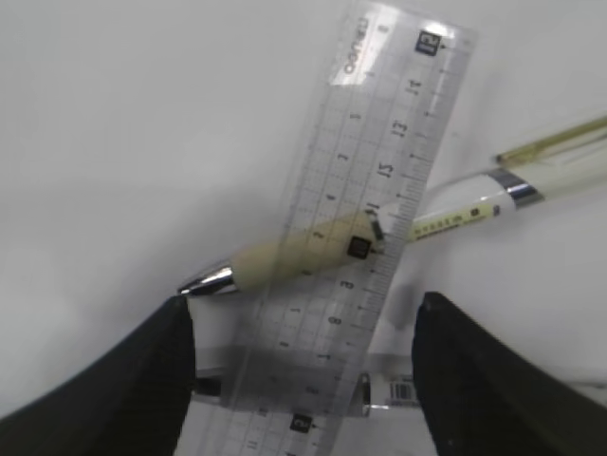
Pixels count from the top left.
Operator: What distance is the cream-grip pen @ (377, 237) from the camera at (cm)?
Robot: The depth is 11.4 centimeters.
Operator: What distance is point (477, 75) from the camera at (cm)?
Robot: The depth is 11.9 centimeters.
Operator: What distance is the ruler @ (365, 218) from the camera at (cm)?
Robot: The depth is 11.3 centimeters.
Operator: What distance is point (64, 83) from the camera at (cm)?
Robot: The depth is 12.0 centimeters.
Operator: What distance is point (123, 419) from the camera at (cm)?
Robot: The depth is 7.7 centimeters.
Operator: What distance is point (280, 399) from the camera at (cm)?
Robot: The depth is 12.1 centimeters.
